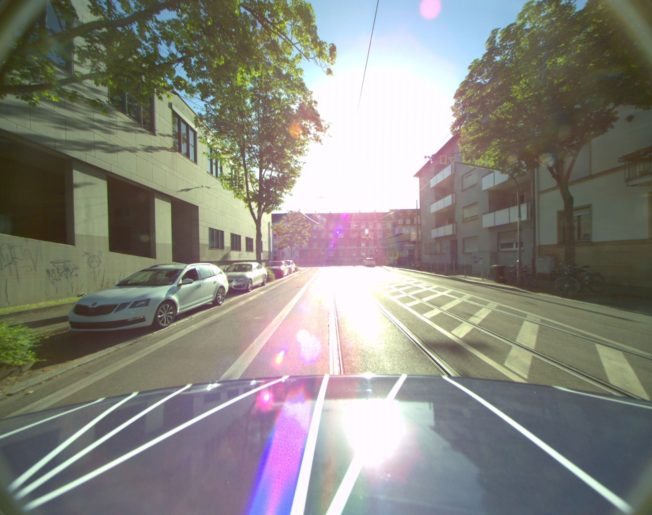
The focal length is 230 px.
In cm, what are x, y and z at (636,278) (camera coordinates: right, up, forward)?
(1219, -73, 903)

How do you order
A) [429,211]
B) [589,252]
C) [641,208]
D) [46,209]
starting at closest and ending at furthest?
[641,208] < [589,252] < [46,209] < [429,211]

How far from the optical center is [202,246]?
16554mm

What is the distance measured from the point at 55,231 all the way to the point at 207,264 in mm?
10871

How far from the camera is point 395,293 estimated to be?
1051 cm

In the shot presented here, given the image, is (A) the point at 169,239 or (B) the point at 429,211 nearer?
(A) the point at 169,239

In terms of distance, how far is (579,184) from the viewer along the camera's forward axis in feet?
36.0

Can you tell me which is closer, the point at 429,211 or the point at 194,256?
the point at 194,256

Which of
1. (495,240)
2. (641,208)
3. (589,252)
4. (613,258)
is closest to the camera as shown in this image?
(641,208)

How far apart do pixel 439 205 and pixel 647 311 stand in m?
19.0

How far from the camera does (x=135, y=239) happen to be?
1646cm

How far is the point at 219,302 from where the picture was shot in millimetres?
7994

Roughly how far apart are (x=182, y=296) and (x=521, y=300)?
38.0 ft

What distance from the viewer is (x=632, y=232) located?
29.9ft

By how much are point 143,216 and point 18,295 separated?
11.2 m

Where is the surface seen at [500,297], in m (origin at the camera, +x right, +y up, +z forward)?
(6.99, -1.52, 9.23)

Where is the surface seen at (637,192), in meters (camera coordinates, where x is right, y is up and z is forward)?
(12.11, 2.63, 8.93)

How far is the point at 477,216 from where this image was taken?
2148 cm

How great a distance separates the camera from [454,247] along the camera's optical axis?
75.3 ft

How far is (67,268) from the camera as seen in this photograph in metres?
8.14

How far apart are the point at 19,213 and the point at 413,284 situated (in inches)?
851

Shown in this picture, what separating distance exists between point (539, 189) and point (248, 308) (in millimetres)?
16734

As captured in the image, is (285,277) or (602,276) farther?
(285,277)
